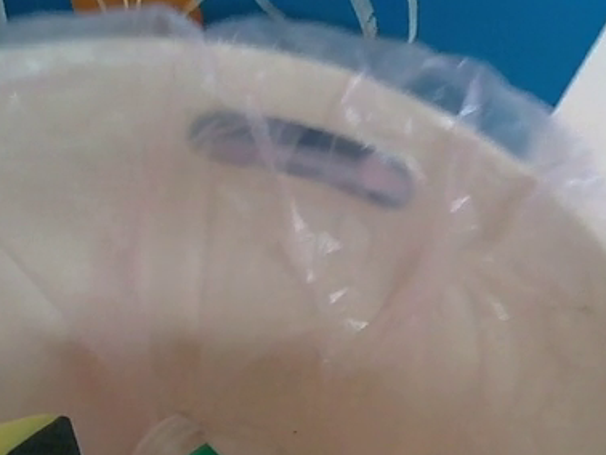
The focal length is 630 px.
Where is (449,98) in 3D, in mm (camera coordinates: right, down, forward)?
(51, -45, 214)

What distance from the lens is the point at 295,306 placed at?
28.6 cm

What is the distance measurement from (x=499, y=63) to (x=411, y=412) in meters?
0.16

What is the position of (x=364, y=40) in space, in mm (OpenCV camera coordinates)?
(23, -68, 228)

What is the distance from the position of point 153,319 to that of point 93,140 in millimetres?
103

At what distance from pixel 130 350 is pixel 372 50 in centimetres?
17.8

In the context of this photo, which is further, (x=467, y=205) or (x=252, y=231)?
(x=252, y=231)

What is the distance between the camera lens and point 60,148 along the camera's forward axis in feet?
0.71

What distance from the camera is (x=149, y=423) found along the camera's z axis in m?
0.38

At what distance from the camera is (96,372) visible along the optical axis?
0.31 m

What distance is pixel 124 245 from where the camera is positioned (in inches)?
10.32

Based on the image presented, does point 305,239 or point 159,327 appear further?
point 159,327

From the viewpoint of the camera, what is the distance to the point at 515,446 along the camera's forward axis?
23.9 centimetres

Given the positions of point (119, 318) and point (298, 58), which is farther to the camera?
point (119, 318)

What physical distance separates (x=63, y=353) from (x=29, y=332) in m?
0.03

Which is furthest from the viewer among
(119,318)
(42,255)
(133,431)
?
(133,431)

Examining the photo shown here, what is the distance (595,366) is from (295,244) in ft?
0.42

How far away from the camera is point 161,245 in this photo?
26.9cm

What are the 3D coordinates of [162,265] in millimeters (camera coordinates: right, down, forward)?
(-58, 16, 276)

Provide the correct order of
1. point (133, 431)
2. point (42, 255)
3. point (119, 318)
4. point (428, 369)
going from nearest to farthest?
point (42, 255) < point (428, 369) < point (119, 318) < point (133, 431)

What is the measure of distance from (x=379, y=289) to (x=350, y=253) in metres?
0.02

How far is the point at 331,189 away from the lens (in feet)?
0.82

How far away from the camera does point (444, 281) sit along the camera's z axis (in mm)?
243
